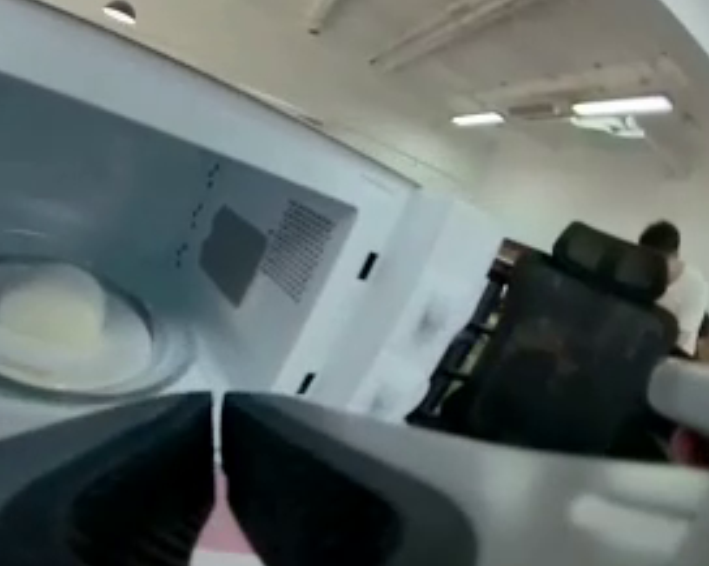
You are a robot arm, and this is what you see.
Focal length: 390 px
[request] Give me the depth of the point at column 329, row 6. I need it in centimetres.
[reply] approximately 419.3 centimetres
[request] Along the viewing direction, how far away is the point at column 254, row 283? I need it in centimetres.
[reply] approximately 33.5 centimetres
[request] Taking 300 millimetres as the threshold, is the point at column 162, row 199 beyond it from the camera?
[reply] yes
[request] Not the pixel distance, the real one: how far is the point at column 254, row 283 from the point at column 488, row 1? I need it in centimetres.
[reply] approximately 430.7 centimetres
